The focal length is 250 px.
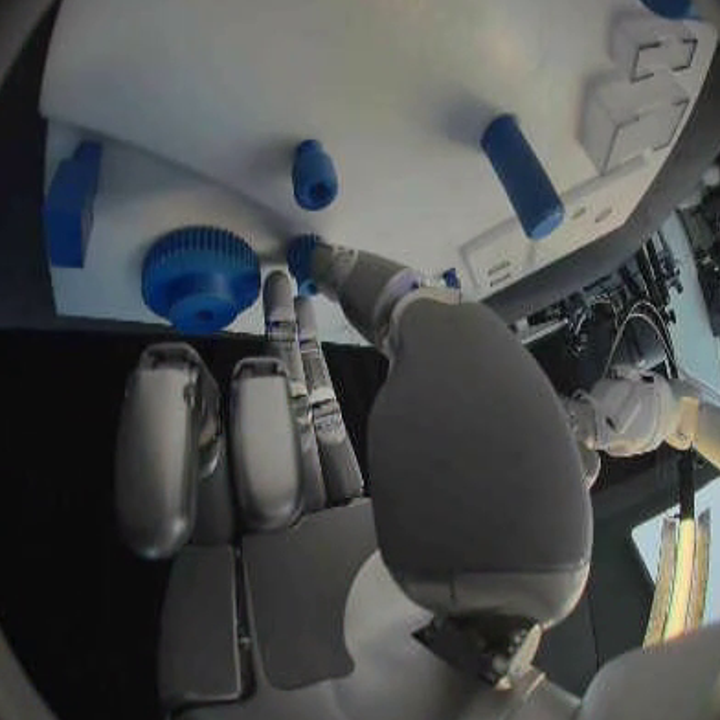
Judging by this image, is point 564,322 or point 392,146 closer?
point 392,146

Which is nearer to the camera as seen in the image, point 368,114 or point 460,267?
point 368,114

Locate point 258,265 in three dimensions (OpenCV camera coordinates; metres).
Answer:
(-0.051, -0.038, 0.114)

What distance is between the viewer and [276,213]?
0.092 metres

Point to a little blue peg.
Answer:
[307,258]

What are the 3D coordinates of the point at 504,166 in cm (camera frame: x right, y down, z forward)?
(5.1, -5.5, 6.9)

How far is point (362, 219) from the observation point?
112mm

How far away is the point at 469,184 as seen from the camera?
0.331 ft

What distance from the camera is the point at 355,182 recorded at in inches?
3.42

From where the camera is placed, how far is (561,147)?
0.086 meters

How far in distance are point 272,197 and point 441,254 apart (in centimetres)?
13.3

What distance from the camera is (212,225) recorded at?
0.280 feet

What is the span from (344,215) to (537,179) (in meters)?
0.080

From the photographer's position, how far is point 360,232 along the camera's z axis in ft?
0.400

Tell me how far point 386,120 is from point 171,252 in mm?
90

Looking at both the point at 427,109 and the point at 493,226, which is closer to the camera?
the point at 427,109

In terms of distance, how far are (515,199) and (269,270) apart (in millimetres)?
120

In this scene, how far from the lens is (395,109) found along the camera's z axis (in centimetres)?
6.1
